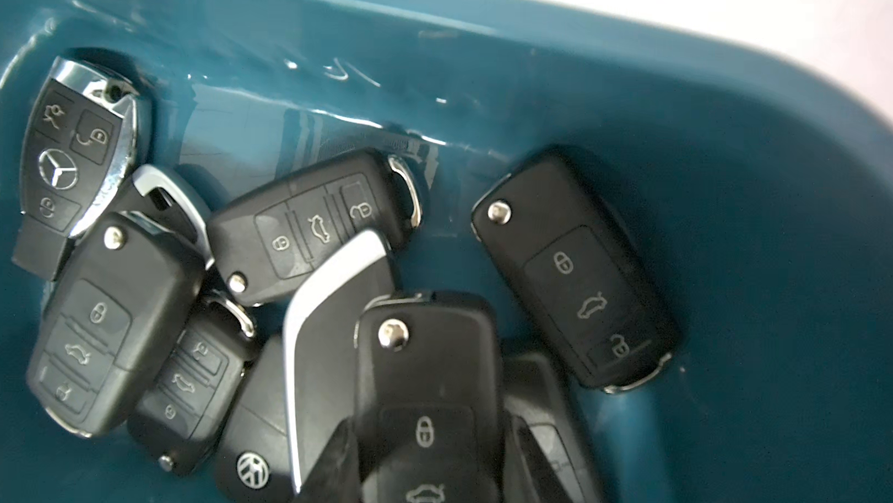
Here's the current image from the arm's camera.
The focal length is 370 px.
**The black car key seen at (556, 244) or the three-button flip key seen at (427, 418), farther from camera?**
The black car key.

